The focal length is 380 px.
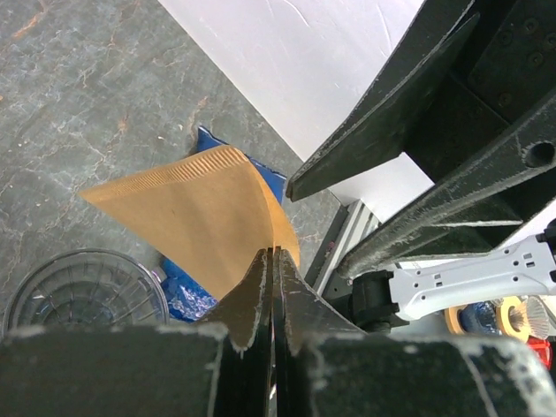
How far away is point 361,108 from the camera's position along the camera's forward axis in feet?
0.523

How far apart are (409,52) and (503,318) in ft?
3.012

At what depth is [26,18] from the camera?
0.514 m

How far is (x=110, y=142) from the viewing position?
52.0 centimetres

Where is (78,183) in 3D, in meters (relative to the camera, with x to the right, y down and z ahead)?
(-0.246, -0.031, 0.468)

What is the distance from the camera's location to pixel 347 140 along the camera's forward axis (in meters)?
0.162

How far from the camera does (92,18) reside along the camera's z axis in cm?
58.9

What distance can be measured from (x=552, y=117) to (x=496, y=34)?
0.160 feet

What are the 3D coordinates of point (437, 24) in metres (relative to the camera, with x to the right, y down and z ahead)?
(0.063, -0.073, 0.149)

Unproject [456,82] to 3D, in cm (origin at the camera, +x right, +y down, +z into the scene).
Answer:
(8.0, -5.6, 17.0)

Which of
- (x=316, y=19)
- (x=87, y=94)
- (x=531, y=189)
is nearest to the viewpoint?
(x=531, y=189)

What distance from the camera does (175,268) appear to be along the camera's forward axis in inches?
18.22

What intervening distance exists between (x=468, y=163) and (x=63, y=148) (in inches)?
18.91

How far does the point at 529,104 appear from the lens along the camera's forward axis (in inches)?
5.86

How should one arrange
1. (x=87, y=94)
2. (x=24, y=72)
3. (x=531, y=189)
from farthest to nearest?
(x=87, y=94) → (x=24, y=72) → (x=531, y=189)

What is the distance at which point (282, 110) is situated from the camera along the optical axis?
0.769 m

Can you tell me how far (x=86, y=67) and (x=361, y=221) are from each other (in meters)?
0.583

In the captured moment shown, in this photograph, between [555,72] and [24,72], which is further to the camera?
[24,72]

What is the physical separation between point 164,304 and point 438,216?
22.6cm

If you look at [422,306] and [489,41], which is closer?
[489,41]

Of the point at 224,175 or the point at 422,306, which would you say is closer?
the point at 224,175

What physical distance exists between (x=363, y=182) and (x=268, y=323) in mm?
760

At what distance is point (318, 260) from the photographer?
0.697m
